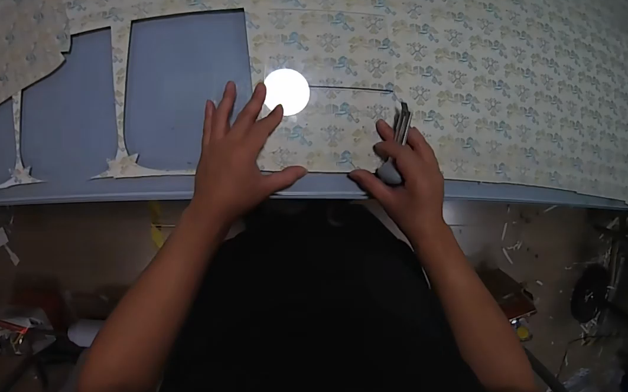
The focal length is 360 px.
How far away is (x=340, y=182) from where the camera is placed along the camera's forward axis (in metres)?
0.487

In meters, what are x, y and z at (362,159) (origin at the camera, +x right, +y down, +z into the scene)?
(0.064, -0.048, 0.475)

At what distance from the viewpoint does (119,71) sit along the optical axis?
1.365ft

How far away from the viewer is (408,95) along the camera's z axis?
47.0 cm

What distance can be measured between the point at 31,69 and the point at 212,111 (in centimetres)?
29.5

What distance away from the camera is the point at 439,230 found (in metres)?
0.439

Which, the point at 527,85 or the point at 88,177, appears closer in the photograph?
the point at 88,177

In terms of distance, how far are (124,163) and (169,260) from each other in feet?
0.535

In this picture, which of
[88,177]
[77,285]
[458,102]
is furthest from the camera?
[77,285]

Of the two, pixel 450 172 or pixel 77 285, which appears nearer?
pixel 450 172

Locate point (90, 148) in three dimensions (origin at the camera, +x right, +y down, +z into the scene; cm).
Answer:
(-30.1, -7.3, 42.7)

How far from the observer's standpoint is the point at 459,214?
4.846 ft

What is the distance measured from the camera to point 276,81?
1560mm

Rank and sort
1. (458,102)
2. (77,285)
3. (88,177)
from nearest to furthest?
(88,177)
(458,102)
(77,285)

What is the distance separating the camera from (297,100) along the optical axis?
63.71 inches

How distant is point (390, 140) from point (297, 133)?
0.388ft

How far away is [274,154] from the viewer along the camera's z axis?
46.1 cm

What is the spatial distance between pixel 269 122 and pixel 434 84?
23.7 centimetres

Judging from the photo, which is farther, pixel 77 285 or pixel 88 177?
pixel 77 285

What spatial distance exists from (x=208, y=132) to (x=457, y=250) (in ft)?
1.144

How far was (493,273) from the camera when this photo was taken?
144.1 cm

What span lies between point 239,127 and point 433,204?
254mm

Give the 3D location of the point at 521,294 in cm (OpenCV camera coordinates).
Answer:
(86.4, 36.5, 126.6)
